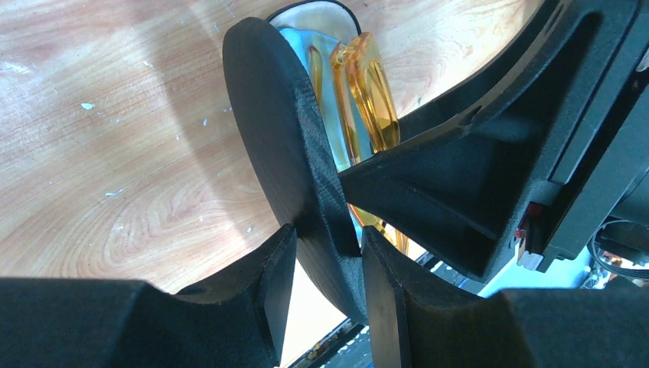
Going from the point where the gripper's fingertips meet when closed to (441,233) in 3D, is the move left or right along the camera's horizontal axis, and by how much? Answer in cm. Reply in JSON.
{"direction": "right", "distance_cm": 4.9}

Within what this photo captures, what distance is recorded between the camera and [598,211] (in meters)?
0.103

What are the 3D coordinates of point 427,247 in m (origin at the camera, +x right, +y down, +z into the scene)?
(0.042, 0.026, 0.144)

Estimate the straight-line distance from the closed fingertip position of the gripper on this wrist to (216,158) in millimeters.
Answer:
72

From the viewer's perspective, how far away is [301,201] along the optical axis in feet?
0.430

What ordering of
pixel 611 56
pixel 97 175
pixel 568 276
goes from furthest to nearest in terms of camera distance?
1. pixel 568 276
2. pixel 97 175
3. pixel 611 56

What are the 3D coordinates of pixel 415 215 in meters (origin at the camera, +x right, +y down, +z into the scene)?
(0.038, 0.012, 0.147)

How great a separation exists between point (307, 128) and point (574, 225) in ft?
0.313

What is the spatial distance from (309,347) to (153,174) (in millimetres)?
198

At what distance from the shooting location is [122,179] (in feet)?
0.496

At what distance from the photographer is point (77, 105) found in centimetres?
13.2

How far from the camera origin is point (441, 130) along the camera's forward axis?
0.122m

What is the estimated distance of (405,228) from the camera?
14.9cm

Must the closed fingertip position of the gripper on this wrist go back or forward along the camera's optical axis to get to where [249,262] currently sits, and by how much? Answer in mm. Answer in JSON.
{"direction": "back", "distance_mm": 53}

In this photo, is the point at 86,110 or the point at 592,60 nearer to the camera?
the point at 592,60

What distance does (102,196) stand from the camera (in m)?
0.149

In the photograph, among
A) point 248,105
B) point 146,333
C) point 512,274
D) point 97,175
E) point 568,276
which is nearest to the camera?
point 146,333

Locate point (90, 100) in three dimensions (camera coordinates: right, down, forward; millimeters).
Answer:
(-98, -35, 134)

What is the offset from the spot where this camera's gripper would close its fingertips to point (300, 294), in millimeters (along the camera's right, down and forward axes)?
(-22, 61, 99)

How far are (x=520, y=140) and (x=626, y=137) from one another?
0.025m

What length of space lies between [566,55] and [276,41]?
0.273 ft

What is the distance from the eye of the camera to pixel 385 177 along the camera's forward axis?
0.473 ft

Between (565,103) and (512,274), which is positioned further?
(512,274)

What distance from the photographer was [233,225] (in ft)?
0.635

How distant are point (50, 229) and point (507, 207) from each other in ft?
0.614

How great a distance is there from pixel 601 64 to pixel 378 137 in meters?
0.096

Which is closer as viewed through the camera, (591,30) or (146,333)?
(146,333)
